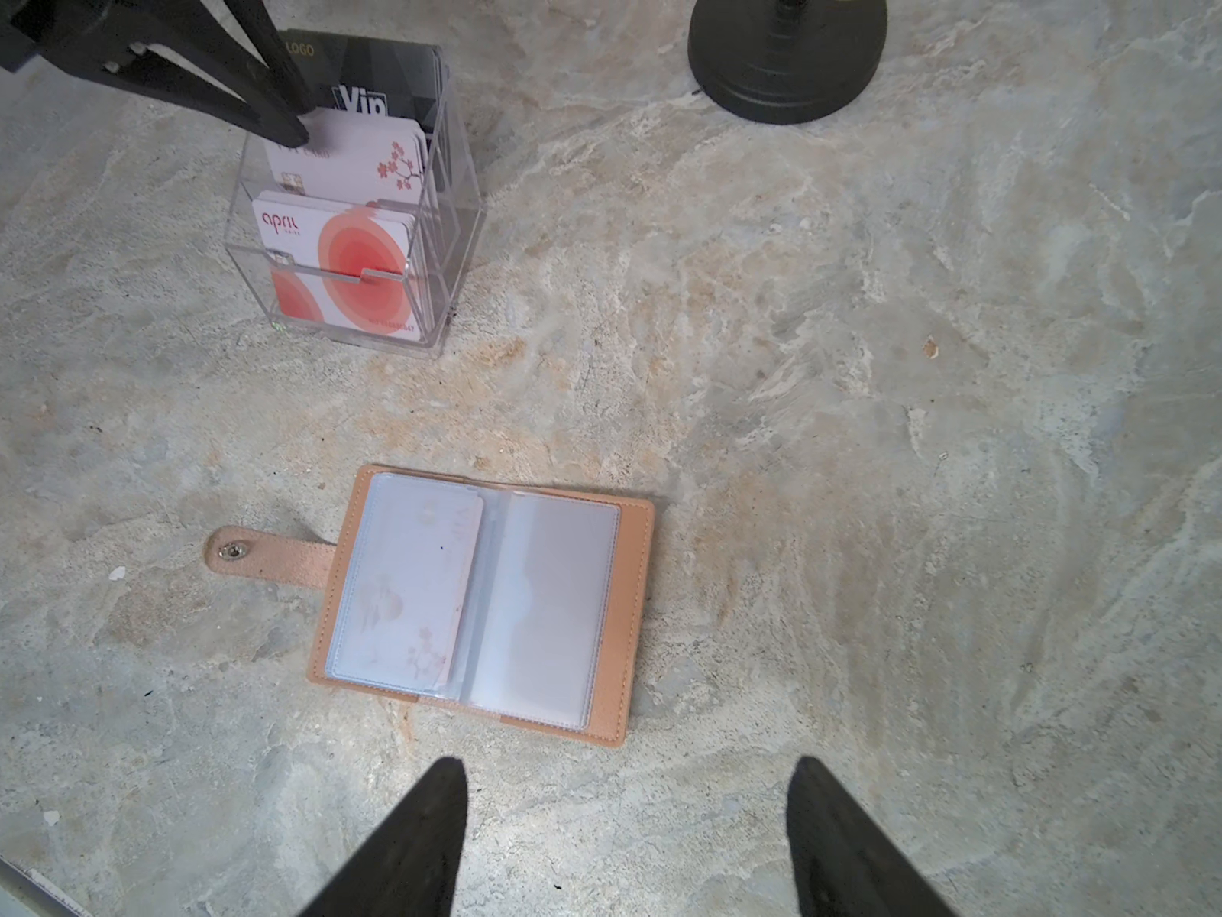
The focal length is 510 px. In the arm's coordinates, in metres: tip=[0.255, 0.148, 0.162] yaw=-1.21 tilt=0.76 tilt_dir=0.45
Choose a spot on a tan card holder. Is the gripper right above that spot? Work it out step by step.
Tan card holder: pixel (533, 568)
Going straight down, the gripper lands at: (650, 702)
Error right in the picture ≈ -0.056 m
Error up in the picture ≈ 0.058 m
Picture right, in the arm's axes = (cos(yaw), sin(yaw)) = (cos(-1.21), sin(-1.21)) = (0.353, -0.936)
Picture up, in the arm's axes = (-sin(yaw), cos(yaw)) = (0.936, 0.353)
Move = error right · picture right + error up · picture up = -0.056 · (0.353, -0.936) + 0.058 · (0.936, 0.353) = (0.035, 0.073) m
Target = tip + move = (0.255, 0.148) + (0.035, 0.073) = (0.290, 0.221) m
Distance to move = √(0.035² + 0.073²) = 0.081 m
Lined up (within 0.02 m)? 0.081 ≥ 0.02, so no
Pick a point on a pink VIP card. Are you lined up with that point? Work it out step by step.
Pink VIP card: pixel (360, 160)
Going straight down, the gripper lands at: (650, 702)
Error right in the picture ≈ -0.140 m
Error up in the picture ≈ 0.239 m
Picture right, in the arm's axes = (cos(yaw), sin(yaw)) = (cos(-1.21), sin(-1.21)) = (0.353, -0.936)
Picture up, in the arm's axes = (-sin(yaw), cos(yaw)) = (0.936, 0.353)
Move = error right · picture right + error up · picture up = -0.140 · (0.353, -0.936) + 0.239 · (0.936, 0.353) = (0.174, 0.215) m
Target = tip + move = (0.255, 0.148) + (0.174, 0.215) = (0.429, 0.363) m
Distance to move = √(0.174² + 0.215²) = 0.277 m
Lined up (within 0.02 m)? 0.277 ≥ 0.02, so no
